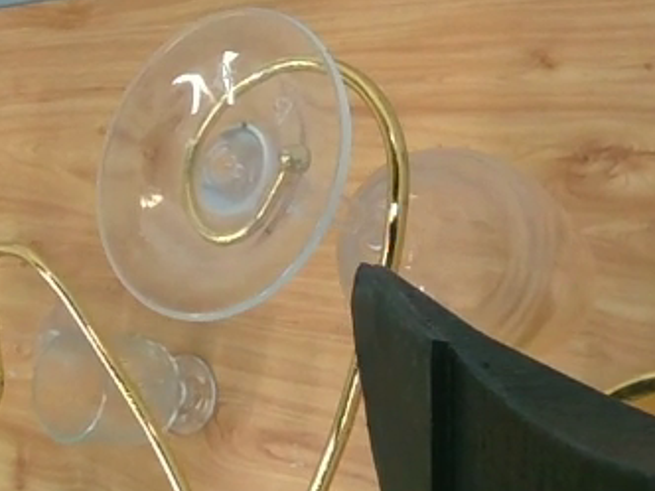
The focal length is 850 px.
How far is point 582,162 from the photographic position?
0.496 m

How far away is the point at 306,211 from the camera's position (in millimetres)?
176

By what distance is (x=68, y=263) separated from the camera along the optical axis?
0.690 m

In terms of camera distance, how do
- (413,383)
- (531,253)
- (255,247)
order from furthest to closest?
(531,253) > (255,247) > (413,383)

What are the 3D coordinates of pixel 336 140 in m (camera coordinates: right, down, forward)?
(0.001, -0.021, 0.174)

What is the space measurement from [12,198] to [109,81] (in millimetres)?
147

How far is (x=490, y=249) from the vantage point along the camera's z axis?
1.683ft

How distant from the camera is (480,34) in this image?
0.539 m

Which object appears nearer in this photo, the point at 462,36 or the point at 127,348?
the point at 462,36

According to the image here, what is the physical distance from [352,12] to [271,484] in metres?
0.320

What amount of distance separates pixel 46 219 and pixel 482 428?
67.9 cm

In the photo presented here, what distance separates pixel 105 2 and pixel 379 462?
675 millimetres

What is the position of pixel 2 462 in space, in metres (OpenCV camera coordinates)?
(-0.270, 0.181, 0.689)

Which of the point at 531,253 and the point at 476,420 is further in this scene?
the point at 531,253

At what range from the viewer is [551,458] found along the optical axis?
0.073m

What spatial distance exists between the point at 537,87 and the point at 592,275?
0.114 meters

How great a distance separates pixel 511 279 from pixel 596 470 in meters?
0.446

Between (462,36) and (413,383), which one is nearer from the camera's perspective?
(413,383)

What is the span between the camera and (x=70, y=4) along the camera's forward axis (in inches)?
29.63

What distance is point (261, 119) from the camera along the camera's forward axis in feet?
0.593

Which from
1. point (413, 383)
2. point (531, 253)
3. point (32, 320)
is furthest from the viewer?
point (32, 320)

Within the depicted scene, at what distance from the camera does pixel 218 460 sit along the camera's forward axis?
0.582m

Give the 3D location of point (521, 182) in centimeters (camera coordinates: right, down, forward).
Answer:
(10.9, -3.8, 51.1)
